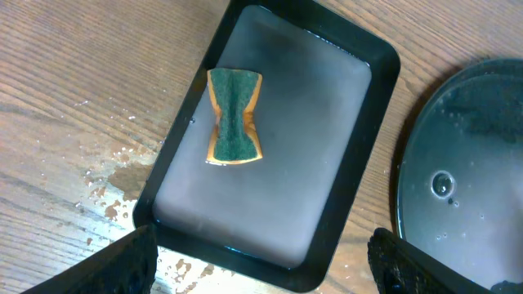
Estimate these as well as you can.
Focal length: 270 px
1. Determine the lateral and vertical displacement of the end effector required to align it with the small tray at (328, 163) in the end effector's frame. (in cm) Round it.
right by 7 cm; down by 8 cm
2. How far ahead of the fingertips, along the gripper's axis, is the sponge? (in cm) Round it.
16 cm
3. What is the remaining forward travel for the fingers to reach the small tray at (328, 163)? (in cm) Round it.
19 cm
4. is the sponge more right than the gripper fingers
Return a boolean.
false
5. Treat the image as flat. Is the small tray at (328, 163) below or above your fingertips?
above
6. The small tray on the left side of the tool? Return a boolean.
false
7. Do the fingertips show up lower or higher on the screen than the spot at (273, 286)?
higher
